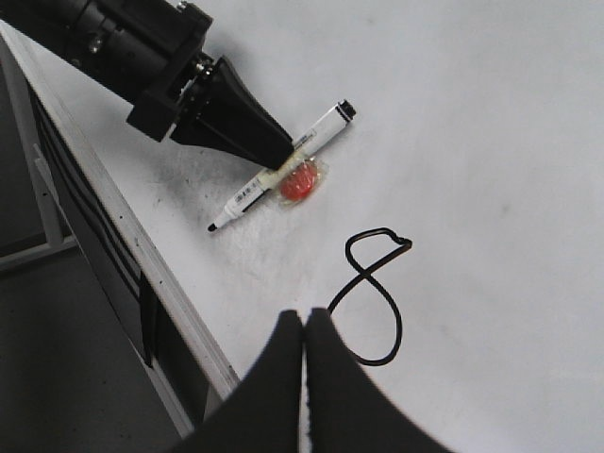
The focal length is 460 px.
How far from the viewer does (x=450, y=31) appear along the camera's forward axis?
30.5cm

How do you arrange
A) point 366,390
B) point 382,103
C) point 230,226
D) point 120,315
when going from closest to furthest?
point 366,390, point 382,103, point 230,226, point 120,315

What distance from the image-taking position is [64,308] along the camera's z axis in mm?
1253

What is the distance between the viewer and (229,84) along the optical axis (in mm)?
270

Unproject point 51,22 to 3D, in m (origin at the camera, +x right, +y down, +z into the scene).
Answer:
(-0.133, -0.101, 0.243)

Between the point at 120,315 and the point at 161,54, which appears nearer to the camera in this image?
the point at 161,54

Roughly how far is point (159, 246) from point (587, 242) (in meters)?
0.302

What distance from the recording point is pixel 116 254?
2.010 ft

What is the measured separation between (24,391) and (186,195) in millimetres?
1142

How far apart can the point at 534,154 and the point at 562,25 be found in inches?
3.12

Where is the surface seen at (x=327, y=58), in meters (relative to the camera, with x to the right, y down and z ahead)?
(0.016, -0.117, 0.345)

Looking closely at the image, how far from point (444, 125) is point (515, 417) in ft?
0.567

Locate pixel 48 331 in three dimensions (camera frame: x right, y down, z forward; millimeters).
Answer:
(-684, 306, 1240)

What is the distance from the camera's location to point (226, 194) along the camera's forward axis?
364 millimetres

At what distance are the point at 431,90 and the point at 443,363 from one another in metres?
0.171

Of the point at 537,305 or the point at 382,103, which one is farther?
the point at 382,103

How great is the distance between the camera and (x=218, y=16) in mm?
405

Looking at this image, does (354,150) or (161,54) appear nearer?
(161,54)

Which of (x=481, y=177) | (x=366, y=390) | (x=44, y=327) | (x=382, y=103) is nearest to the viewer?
(x=366, y=390)

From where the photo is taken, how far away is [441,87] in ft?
0.987

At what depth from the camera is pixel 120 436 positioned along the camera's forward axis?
43.24 inches

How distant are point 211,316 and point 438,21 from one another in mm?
262

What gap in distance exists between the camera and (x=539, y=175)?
26.3 cm
